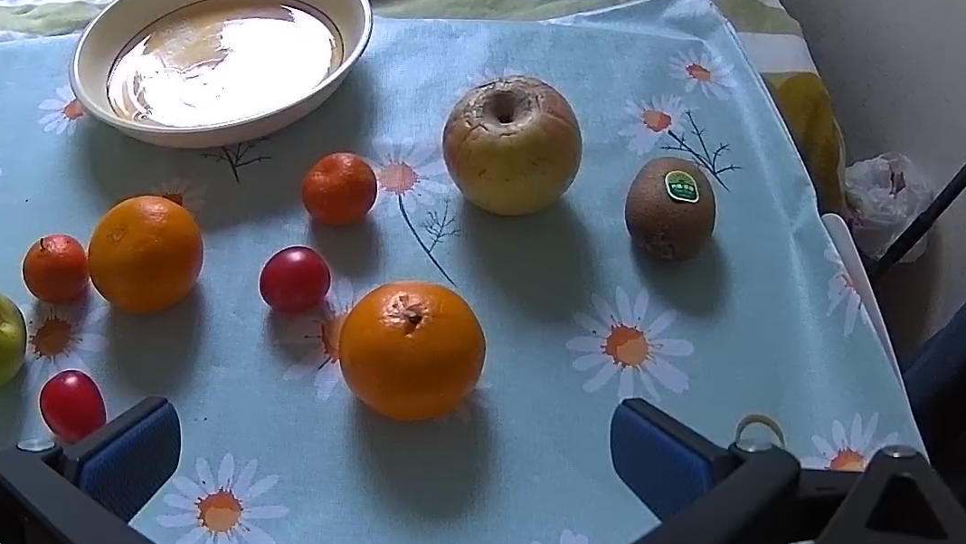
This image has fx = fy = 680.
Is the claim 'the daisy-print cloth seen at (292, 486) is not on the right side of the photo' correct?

yes

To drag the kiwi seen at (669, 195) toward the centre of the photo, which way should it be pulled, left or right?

left

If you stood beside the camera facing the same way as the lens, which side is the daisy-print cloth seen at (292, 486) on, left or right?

left

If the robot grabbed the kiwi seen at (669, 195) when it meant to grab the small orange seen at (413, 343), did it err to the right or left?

right

